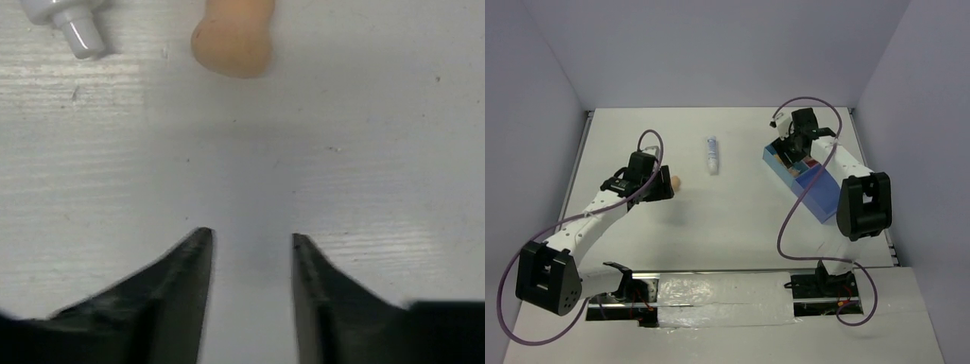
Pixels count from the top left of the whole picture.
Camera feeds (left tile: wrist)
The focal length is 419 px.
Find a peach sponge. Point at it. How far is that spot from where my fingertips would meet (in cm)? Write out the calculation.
Where the fingertips would meet: at (249, 241), depth ~ 14.9 cm
Peach sponge: at (235, 16), depth ~ 18.6 cm
Ahead = object depth - fingertip depth = 18.6 - 14.9 = 3.7 cm
Right of the fingertips ~ -0.8 cm
Down from the fingertips ~ -9.7 cm
Straight-line distance = sqrt(ahead**2 + right**2 + down**2) = sqrt(3.7**2 + (-0.8)**2 + (-9.7)**2) = 10.4 cm
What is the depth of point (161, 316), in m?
0.08
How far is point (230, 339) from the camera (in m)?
0.27
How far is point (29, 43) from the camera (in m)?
0.20
